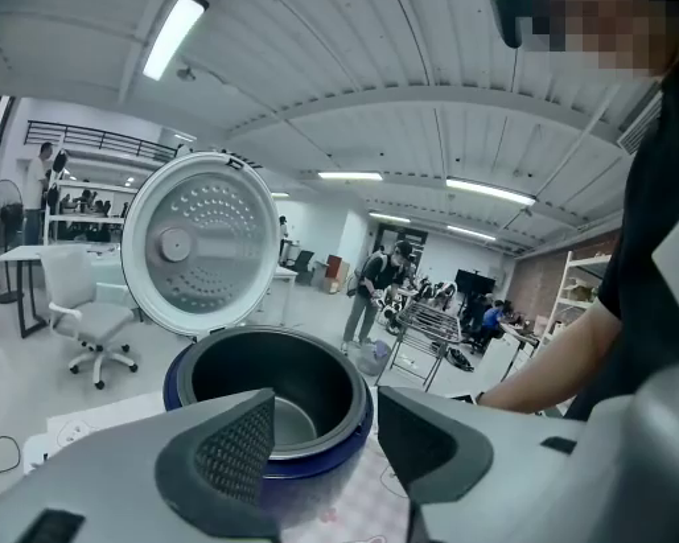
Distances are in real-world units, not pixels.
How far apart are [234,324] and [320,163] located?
4186 millimetres

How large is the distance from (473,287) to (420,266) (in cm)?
139.9

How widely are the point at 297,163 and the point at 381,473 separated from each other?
4.716 meters

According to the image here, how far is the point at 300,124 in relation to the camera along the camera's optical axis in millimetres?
2628

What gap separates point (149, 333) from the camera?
1.411m

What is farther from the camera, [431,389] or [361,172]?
[361,172]

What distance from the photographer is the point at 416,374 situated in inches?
86.65

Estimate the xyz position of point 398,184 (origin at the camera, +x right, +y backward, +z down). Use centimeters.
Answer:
(112.6, -367.0, -167.0)

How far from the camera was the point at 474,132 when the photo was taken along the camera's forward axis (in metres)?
1.913

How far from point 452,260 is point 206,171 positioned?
215.29 inches

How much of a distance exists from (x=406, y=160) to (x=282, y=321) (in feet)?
10.605

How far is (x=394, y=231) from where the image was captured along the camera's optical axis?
5151 millimetres

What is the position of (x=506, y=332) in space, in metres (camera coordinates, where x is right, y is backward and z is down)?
(3.107, -3.039, 1.034)

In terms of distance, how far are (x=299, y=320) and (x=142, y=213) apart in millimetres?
2959

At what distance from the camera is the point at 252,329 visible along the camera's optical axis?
12.00 inches

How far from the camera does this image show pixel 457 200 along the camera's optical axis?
12.498 feet

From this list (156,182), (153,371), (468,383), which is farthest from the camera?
(468,383)

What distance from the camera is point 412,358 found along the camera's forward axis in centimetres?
261.8

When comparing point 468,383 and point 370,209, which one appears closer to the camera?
point 468,383

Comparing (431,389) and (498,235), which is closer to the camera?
(431,389)

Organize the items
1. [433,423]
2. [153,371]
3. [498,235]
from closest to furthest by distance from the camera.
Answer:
[433,423]
[153,371]
[498,235]

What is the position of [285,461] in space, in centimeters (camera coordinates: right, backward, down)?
(-4.4, -12.5, 16.4)

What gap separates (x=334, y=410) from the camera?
27.4cm
